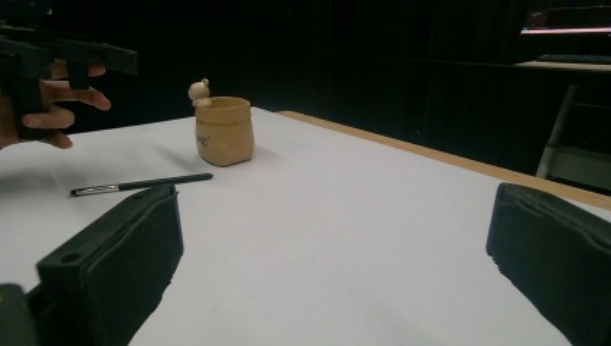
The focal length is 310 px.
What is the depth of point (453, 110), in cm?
177.7
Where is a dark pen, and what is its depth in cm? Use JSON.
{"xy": [111, 188], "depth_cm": 34.5}
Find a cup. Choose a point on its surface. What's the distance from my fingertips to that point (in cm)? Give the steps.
Where the fingertips would meet: pixel (329, 197), depth ≈ 11.2 cm
Cup: pixel (224, 123), depth ≈ 38.9 cm
Forward = object depth − fingertip depth = 38.9 − 11.2 = 27.7 cm
Right of the fingertips ≈ -10.9 cm
Down from the fingertips ≈ -7.1 cm
Distance = √(forward² + right² + down²) = √(27.7² + (-10.9)² + (-7.1)²) = 30.6 cm
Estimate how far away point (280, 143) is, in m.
0.502
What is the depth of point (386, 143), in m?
0.559
